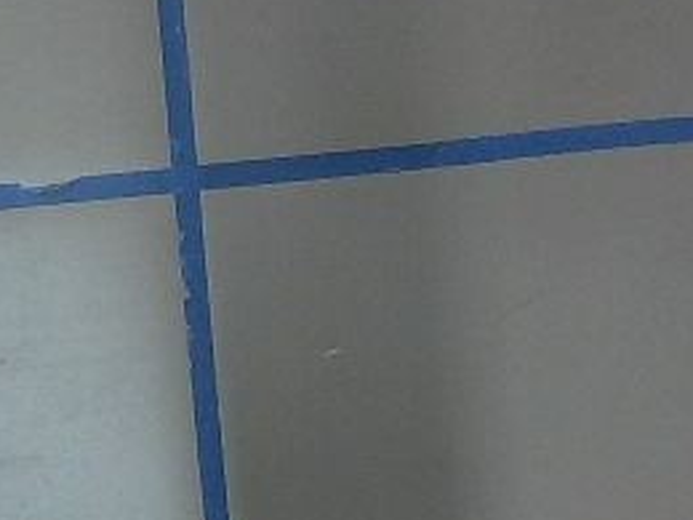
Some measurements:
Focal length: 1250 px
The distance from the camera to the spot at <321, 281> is 49 centimeters.
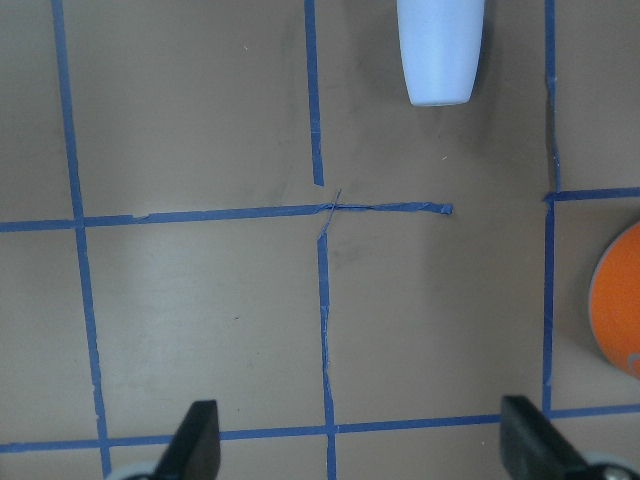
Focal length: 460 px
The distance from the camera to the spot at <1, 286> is 48 centimeters.
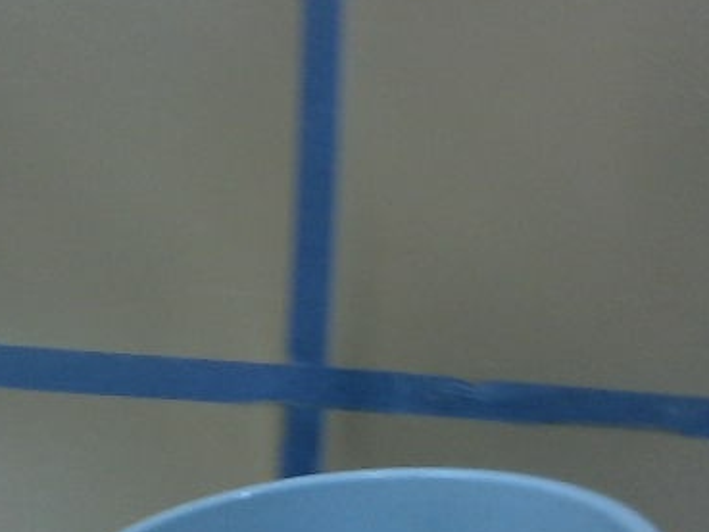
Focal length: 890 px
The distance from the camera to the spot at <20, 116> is 21 centimeters.
